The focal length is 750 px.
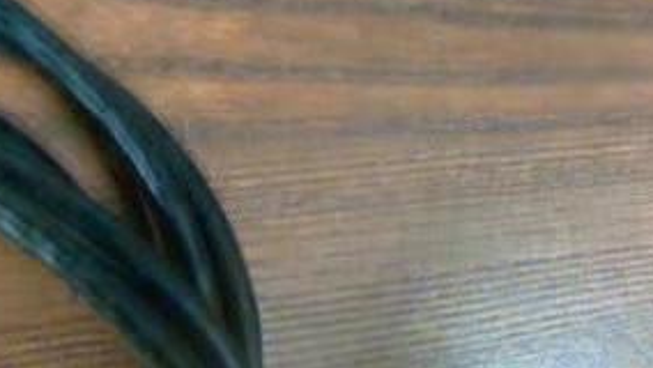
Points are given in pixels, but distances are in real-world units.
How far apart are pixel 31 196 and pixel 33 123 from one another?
1.3cm

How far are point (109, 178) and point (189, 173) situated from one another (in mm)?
13

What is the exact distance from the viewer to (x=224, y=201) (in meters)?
0.122

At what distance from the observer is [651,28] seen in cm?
16.3

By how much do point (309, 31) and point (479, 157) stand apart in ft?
0.132

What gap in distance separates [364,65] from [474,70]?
0.023 meters

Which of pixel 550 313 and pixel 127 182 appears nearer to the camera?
pixel 127 182

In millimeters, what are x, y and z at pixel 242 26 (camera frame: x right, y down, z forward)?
(-14, -26, 125)

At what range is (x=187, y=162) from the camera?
118mm

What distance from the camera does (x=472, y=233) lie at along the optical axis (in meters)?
0.142

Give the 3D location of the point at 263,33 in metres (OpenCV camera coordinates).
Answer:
(-0.011, -0.025, 0.126)

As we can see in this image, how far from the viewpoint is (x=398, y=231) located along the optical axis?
13.6 cm

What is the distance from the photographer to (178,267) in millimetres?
115

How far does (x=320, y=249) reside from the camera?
129mm

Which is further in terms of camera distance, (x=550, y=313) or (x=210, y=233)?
(x=550, y=313)

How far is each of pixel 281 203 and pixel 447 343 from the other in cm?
4.2

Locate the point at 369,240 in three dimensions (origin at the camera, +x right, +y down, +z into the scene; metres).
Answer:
(0.007, 0.010, 0.133)

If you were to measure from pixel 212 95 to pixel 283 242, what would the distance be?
27mm

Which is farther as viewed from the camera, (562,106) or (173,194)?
(562,106)

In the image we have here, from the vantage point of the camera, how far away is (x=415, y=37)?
0.139 m

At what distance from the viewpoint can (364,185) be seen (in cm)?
13.3
